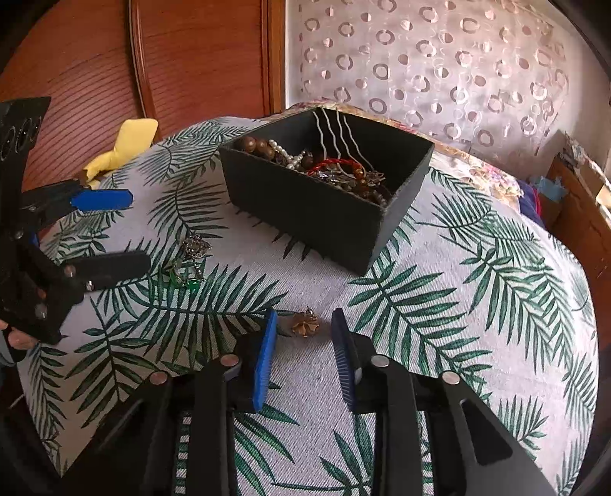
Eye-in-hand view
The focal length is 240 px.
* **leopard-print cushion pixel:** Can't see any leopard-print cushion
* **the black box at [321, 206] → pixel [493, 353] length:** 0.146 m
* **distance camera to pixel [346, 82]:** 1.644 m
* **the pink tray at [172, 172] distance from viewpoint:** No pink tray in view
